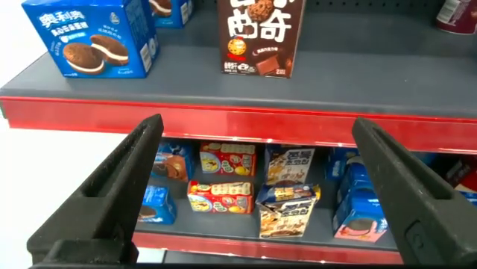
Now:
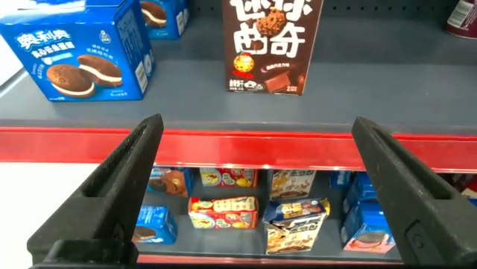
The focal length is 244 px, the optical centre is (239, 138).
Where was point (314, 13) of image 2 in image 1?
[298, 1]
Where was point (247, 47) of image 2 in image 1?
[240, 31]
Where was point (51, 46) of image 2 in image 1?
[67, 26]
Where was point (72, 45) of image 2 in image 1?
[86, 25]
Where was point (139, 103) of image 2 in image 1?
[142, 81]
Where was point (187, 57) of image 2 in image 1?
[189, 43]
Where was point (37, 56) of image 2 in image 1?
[55, 34]
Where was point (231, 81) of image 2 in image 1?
[226, 64]
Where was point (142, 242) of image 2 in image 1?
[143, 221]
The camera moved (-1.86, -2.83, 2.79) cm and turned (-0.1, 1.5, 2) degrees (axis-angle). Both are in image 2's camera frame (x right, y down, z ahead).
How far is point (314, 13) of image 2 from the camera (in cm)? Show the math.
Match in image 1: (298, 1)
Lens distortion: small
Without the rotation = (298, 1) rotated by (0.1, -1.5, -2) degrees = (287, -1)
Shift in x = 287 − 314 = -27 px
Pixels from centre = 287 − 239 = 48 px
Depth = (focal length × move right − pixels from centre × move ahead) ÷ shift = (244 × (-1.86) − 48 × 2.79) ÷ (-27) = (-453.84 − 133.92) ÷ (-27) = -587.76 ÷ (-27) = 21.8 cm
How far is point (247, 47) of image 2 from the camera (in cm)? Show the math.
Match in image 1: (240, 31)
Lens distortion: small
Without the rotation = (240, 31) rotated by (0.1, -1.5, -2) degrees = (230, 31)
Shift in x = 230 − 247 = -17 px
Pixels from centre = 230 − 239 = -9 px
Depth = (focal length × move right − pixels from centre × move ahead) ÷ shift = (244 × (-1.86) − (-9) × 2.79) ÷ (-17) = (-453.84 − (-25.11)) ÷ (-17) = -428.73 ÷ (-17) = 25.2 cm
